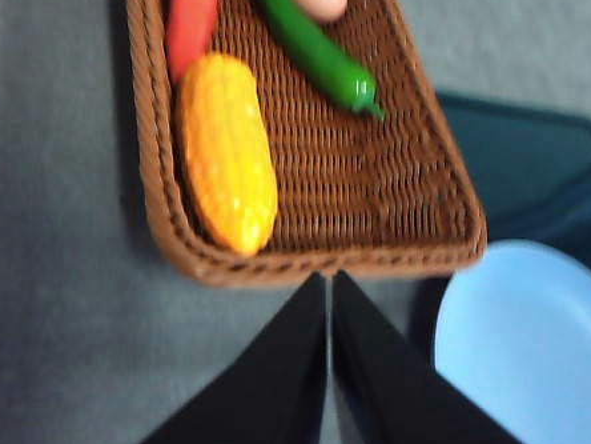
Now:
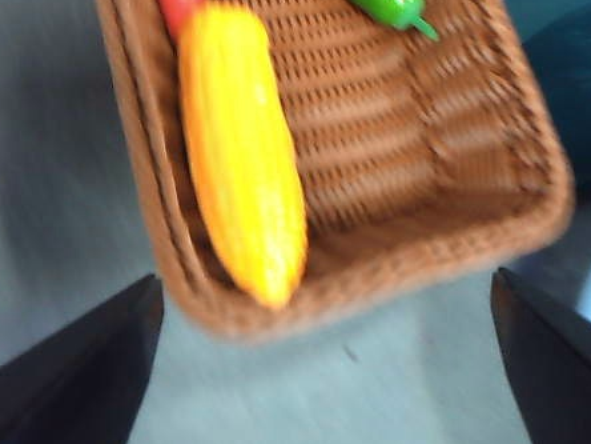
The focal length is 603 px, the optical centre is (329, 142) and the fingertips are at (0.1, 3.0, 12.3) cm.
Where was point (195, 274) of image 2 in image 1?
[180, 219]
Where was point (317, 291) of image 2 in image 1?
[279, 261]
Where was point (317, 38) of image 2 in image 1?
[288, 109]
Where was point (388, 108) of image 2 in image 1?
[342, 172]
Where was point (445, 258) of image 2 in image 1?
[386, 262]
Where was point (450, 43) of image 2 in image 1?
[396, 127]
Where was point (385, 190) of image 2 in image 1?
[333, 233]
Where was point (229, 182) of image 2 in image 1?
[223, 157]
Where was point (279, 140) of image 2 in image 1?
[261, 141]
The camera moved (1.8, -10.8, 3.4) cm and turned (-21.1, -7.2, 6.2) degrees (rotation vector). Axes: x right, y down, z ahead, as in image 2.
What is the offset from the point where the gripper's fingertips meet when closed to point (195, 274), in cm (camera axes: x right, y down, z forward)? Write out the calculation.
In image 1: (180, 219)
Lens distortion: small
Without the rotation = (180, 219) rotated by (21.1, 7.2, -6.2) degrees = (254, 6)
Disparity in y = 6 - 274 = -268 px
Pixels from centre = 6 - 142 = -136 px
Depth = (focal length × move down - pixels from centre × move ahead) / disparity = (603 × (-10.8) - (-136) × 3.4) / (-268) = (-6512.4 - (-462.4)) / (-268) = -6050 / (-268) = 22.6 cm
Right of the camera = (x - centre x) × depth / focal length = (195 - 329) × 22.6 / 603 = -5.0 cm
Down from the camera = (y - centre y) × depth / focal length = (274 - 142) × 22.6 / 603 = 4.9 cm
From the fingertips = (right, down, depth) - fingertips = (-5.0, 4.9, 22.6) - (0.1, 3.0, 12.3) = (-5.1, 1.9, 10.3) cm
Is that point where the fingertips would close? no
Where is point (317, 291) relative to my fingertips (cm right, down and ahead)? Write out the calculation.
In image 1: (279, 261)
Lens distortion: small
Without the rotation = (279, 261) rotated by (21.1, 7.2, -6.2) degrees = (357, 37)
Disparity in y = 37 - 291 = -254 px
Pixels from centre = 37 - 142 = -105 px
Depth = (focal length × move down - pixels from centre × move ahead) / disparity = (603 × (-10.8) - (-105) × 3.4) / (-254) = (-6512.4 - (-357)) / (-254) = -6155.4 / (-254) = 24.2 cm
Right of the camera = (x - centre x) × depth / focal length = (317 - 329) × 24.2 / 603 = -0.5 cm
Down from the camera = (y - centre y) × depth / focal length = (291 - 142) × 24.2 / 603 = 6.0 cm
From the fingertips = (right, down, depth) - fingertips = (-0.5, 6.0, 24.2) - (0.1, 3.0, 12.3) = (-0.6, 3.0, 11.9) cm
Is that point where the fingertips would close? no
